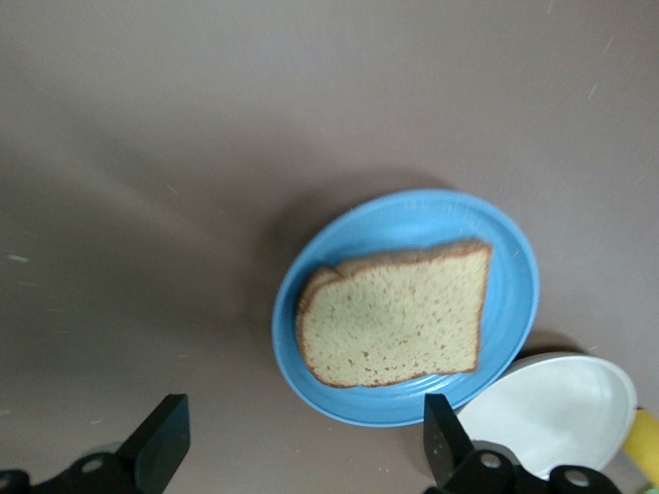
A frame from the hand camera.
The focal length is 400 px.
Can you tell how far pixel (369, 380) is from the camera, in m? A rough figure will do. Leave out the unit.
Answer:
0.29
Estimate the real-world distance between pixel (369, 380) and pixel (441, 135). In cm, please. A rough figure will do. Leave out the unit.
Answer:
17
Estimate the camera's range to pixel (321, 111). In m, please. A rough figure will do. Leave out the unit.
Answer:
0.23
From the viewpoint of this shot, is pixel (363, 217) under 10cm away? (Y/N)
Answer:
N
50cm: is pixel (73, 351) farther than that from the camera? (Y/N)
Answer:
N
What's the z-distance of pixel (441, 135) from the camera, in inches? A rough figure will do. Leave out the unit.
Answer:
10
